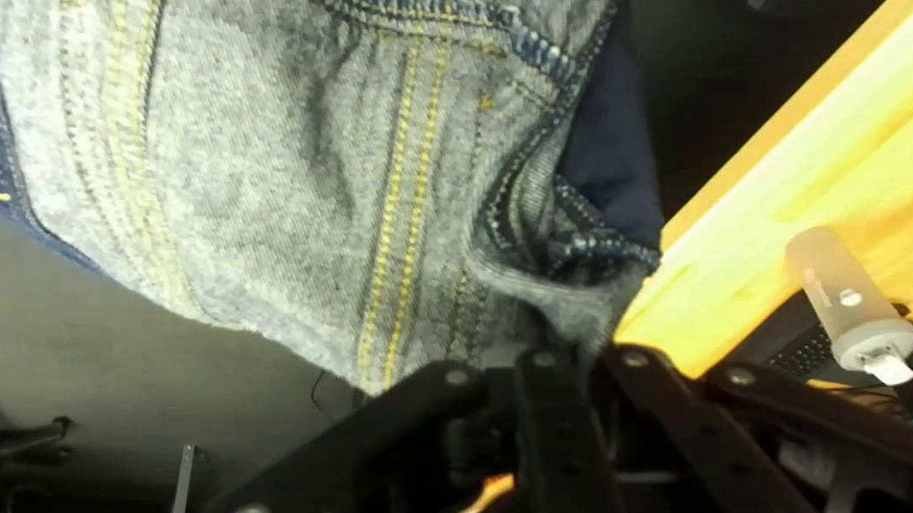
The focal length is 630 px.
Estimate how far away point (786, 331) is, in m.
0.999
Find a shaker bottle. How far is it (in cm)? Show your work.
Position in the image: (839, 285)
Endpoints: (790, 241), (906, 382)
Size in pixels = √((906 - 790)² + (382 - 241)²) = 183 px
Real size ≈ 22.4 cm
Depth = focal length × real size / size in pixels = 630 × 22.4 / 183 = 77.1 cm
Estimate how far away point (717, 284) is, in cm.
96.8
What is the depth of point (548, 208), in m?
0.162
